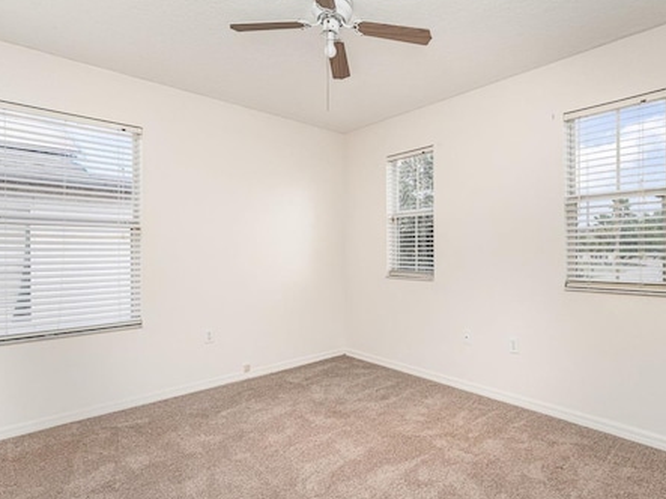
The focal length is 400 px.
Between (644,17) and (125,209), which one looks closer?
(644,17)

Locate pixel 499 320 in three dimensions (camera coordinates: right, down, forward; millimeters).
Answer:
(1437, 611, 3305)

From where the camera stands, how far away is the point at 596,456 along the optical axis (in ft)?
7.58

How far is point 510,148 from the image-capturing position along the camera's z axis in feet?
10.6

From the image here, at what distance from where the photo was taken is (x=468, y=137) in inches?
140

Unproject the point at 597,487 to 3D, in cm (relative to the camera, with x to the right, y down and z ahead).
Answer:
(142, 127, 200)

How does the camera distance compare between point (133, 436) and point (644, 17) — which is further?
point (133, 436)

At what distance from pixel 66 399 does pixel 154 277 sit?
107 cm

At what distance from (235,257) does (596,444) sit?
336 centimetres

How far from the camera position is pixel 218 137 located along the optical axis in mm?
4041

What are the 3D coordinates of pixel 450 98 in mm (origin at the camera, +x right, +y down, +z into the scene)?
(1129, -1432, 3733)

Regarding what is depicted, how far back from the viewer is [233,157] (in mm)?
4135

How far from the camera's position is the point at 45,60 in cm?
322

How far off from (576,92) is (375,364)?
3241 millimetres

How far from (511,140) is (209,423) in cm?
326

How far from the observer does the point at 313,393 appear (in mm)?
3670

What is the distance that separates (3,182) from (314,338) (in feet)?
9.95

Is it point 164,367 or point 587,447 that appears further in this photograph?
point 164,367

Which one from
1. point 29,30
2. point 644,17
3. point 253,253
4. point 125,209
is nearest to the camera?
point 644,17

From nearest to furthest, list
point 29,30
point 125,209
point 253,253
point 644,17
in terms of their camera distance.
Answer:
1. point 644,17
2. point 29,30
3. point 125,209
4. point 253,253

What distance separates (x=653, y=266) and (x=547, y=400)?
126 cm

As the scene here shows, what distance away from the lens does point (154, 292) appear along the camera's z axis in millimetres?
3684

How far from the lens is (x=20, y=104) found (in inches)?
124
